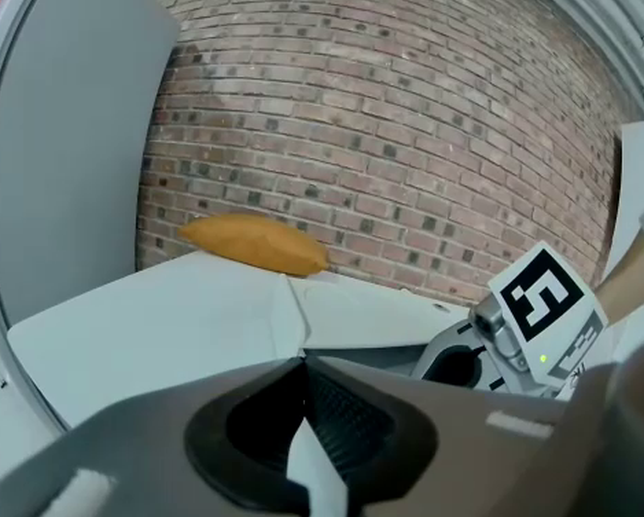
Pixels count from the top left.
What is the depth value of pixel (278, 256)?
483 mm.

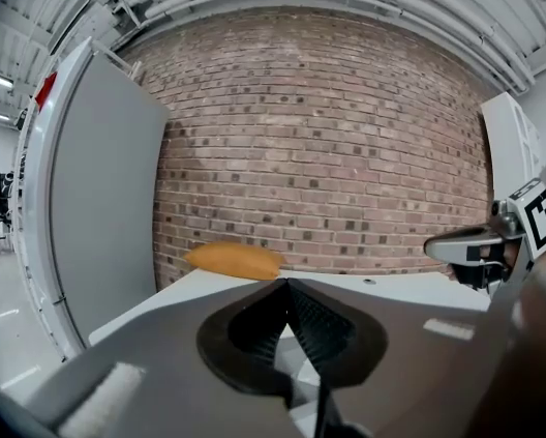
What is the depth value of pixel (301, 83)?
625 mm.

